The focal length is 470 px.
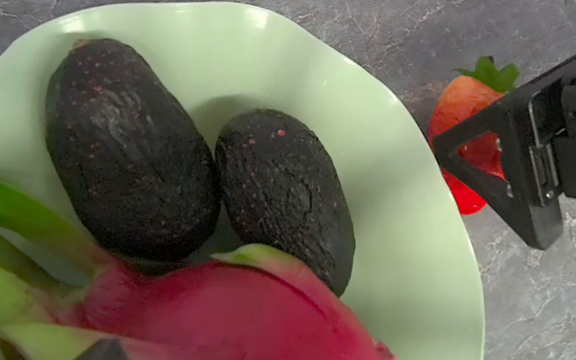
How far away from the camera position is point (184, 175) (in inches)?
7.66

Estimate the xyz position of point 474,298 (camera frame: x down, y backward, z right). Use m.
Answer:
(0.047, -0.206, 0.082)

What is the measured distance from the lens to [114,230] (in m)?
0.193

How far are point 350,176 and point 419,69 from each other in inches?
4.40

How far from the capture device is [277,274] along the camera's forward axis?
17.5 cm

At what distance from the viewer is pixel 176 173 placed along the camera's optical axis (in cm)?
19.1

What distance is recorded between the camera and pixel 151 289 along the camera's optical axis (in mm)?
178

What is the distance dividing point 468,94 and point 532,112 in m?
0.081

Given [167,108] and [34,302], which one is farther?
[167,108]

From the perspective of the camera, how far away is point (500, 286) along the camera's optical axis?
0.927 feet

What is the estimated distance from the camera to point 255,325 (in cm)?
15.9

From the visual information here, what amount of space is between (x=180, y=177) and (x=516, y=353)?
0.216 m

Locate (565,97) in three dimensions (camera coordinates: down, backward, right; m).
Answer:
(-0.030, -0.171, 0.109)

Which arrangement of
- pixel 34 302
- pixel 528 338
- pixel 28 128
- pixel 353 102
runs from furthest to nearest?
pixel 528 338 → pixel 353 102 → pixel 28 128 → pixel 34 302

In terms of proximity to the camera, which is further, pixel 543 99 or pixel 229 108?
pixel 229 108

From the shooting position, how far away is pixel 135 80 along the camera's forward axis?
178 millimetres

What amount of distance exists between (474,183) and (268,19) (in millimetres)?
118

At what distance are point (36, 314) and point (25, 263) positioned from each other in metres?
0.031

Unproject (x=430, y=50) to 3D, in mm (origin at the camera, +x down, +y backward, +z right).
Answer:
(-83, -306, 98)

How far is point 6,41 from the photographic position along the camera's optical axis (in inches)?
9.41

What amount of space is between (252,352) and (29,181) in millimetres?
106

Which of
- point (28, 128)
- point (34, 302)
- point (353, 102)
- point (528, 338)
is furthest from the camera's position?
point (528, 338)
